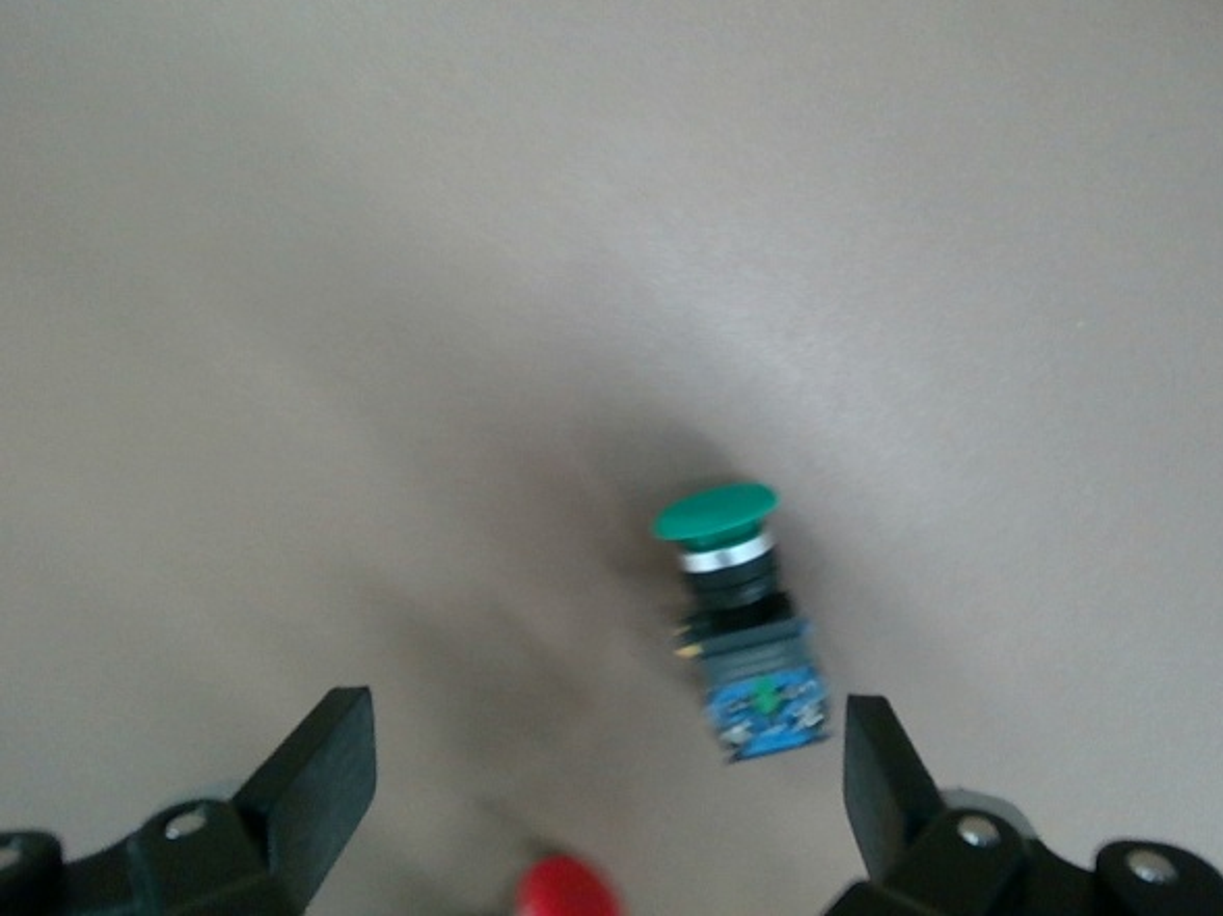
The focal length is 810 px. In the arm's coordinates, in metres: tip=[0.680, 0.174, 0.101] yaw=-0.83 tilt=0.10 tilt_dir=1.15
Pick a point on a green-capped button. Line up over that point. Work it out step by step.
Green-capped button: at (713, 520)
Spot straight below the gripper: (646, 592)
Offset right in the picture ≈ 0.022 m
Offset up in the picture ≈ 0.029 m
Picture right, in the arm's axes = (cos(yaw), sin(yaw)) = (cos(-0.83), sin(-0.83)) = (0.675, -0.738)
Picture up, in the arm's axes = (-sin(yaw), cos(yaw)) = (0.738, 0.675)
Move = offset right × picture right + offset up × picture up = 0.022 × (0.675, -0.738) + 0.029 × (0.738, 0.675) = (0.036, 0.003) m
Goal = tip + move = (0.680, 0.174) + (0.036, 0.003) = (0.716, 0.177) m
Distance to move = √(0.036² + 0.003²) = 0.036 m
Lined up to begin with (within 0.02 m)? 0.036 ≥ 0.02, so no
